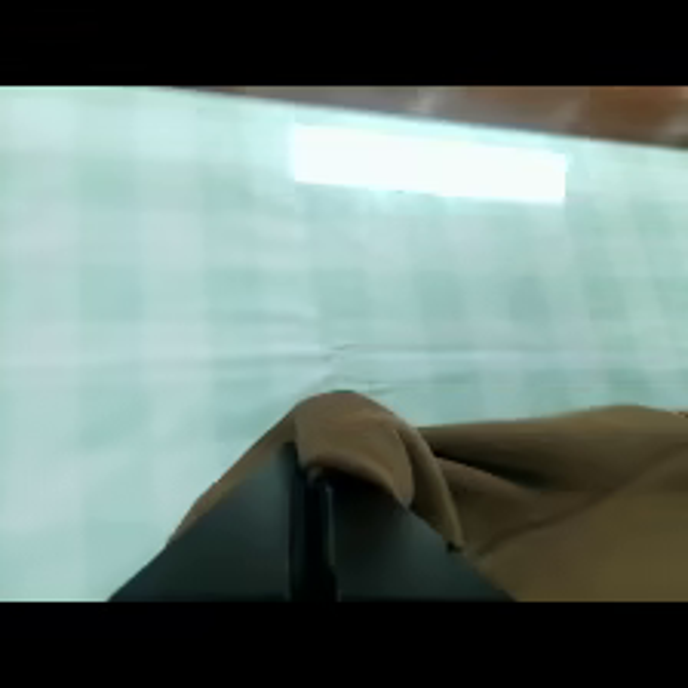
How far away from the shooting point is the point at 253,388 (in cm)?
46.3

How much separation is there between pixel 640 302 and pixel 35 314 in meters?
0.465

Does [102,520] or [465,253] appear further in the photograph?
[465,253]

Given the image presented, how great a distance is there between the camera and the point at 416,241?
1.798 ft

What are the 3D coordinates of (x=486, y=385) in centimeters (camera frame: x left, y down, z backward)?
(-11.8, 2.1, -52.6)

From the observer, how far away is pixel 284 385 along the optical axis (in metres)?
0.471

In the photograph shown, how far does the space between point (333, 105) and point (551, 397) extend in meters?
0.274

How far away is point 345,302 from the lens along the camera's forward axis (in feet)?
1.670

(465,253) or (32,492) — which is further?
(465,253)

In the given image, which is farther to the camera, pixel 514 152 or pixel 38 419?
pixel 514 152

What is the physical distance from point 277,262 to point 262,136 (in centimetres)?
10.0

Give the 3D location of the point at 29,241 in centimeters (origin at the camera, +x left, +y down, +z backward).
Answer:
(17.6, -6.9, -44.5)

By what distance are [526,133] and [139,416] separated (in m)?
0.410

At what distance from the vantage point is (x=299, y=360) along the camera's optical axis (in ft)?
1.577

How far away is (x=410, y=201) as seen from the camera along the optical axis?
559 millimetres

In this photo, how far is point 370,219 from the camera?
0.541 meters

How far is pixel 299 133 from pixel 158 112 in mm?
103

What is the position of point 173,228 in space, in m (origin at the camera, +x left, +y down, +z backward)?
(0.096, -0.083, -0.482)

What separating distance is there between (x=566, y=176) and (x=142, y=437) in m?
0.421

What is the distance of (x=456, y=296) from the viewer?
0.545 meters

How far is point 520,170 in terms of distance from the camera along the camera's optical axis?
0.610 m
